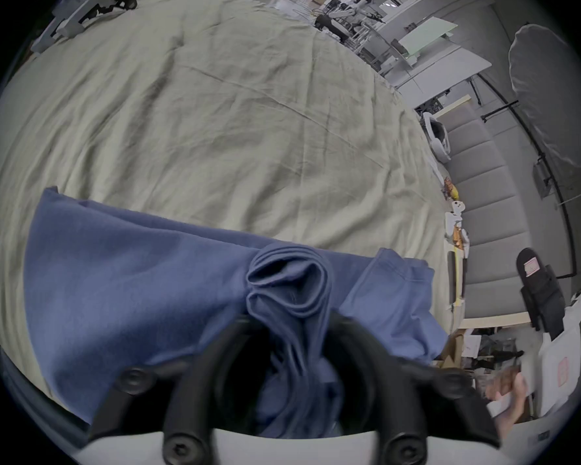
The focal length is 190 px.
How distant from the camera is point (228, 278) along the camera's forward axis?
0.107 meters

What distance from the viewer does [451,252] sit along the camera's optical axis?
421mm

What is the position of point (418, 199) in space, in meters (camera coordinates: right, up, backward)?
(0.285, 0.073, -0.345)

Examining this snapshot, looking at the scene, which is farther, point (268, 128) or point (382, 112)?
point (382, 112)

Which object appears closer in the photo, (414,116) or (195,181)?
(195,181)

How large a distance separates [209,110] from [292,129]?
0.295 ft

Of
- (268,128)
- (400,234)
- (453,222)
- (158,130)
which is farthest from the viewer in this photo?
(453,222)

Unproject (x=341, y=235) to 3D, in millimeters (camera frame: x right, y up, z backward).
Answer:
(52, -3, -183)

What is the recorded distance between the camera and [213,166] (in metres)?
0.130

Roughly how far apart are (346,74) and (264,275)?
49.9 centimetres

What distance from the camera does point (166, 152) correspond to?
11.1cm

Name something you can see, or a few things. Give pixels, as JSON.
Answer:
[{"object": "blue short-sleeved shirt", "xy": [146, 283]}]

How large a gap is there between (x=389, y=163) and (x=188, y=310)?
0.361 m

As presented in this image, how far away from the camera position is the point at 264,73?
0.187m

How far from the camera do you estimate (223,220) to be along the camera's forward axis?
12.5 centimetres

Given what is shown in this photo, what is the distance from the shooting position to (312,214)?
16.9cm

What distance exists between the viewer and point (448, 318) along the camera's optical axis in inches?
14.69
